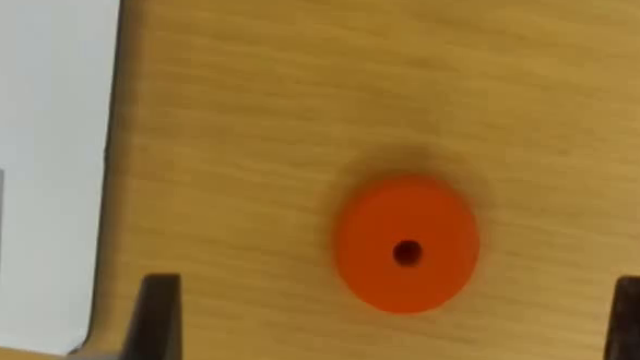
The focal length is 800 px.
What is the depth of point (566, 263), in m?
0.212
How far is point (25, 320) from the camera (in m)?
0.220
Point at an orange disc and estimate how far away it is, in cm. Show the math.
Position in the image: (405, 228)
Edges: (333, 244), (478, 244)
Size in the image = 478 − 333 = 145 px
Physical size ≈ 3.7 cm
Distance from the camera = focal length × physical size / size in the image = 800 × 3.7 / 145 = 20.4 cm
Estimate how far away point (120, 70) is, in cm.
20.0
